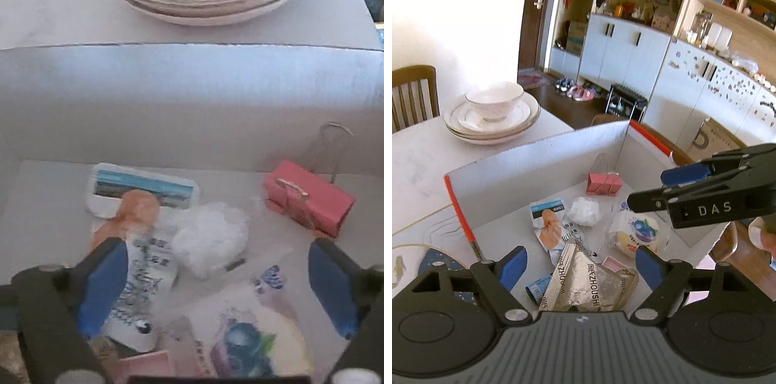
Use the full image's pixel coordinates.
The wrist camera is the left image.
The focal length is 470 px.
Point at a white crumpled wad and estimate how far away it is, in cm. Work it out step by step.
Pixel: (214, 231)
Opposite edges: (171, 253), (248, 223)
Span in pixels = √((248 - 171)² + (253 - 223)²) = 83 px
True span ≈ 4.9 cm
Distance from the camera = focal length × true span / span in pixels = 470 × 4.9 / 83 = 27.7 cm
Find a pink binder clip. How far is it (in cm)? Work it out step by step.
Pixel: (308, 196)
Opposite edges: (294, 219), (342, 126)
Span in pixels = √((342 - 294)² + (219 - 126)²) = 105 px
True span ≈ 6.4 cm
Distance from the camera = focal length × true span / span in pixels = 470 × 6.4 / 105 = 28.6 cm
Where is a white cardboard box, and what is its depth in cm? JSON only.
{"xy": [192, 85], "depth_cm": 26.5}
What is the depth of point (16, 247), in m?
0.294
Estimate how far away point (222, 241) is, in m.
0.263
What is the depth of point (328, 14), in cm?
43.1
